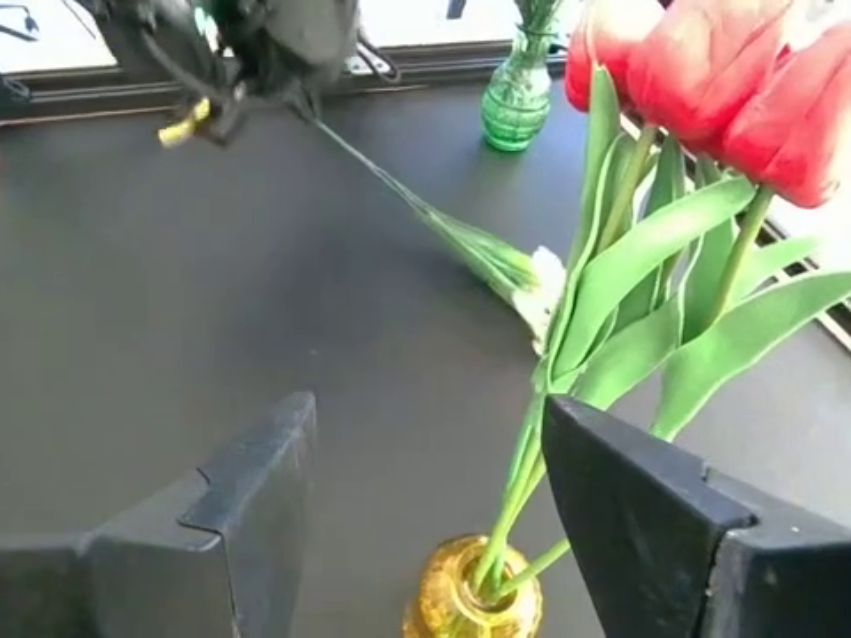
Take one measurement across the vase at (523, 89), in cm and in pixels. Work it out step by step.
Real size ≈ 6.6 cm
Endpoints: (487, 88), (549, 91)
Size in the image = √((549 − 487)² + (91 − 88)²) = 62 px
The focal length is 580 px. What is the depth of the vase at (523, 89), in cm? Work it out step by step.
Depth = focal length × real size / size in the image = 580 × 6.6 / 62 = 61.7 cm
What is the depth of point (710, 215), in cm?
14.5
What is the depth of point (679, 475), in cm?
7.3
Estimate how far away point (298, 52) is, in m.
0.372
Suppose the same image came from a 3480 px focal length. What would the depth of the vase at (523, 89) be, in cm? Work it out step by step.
Depth = focal length × real size / size in the image = 3480 × 6.6 / 62 = 370.5 cm
